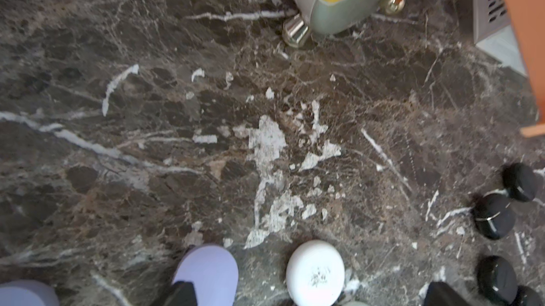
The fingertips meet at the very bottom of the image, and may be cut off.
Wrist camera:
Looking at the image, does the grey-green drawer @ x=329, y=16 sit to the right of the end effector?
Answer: yes
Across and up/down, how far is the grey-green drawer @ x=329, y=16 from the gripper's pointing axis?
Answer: right by 1.4 cm, up by 7.7 cm
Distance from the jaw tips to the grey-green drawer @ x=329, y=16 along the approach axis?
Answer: 14.6 cm
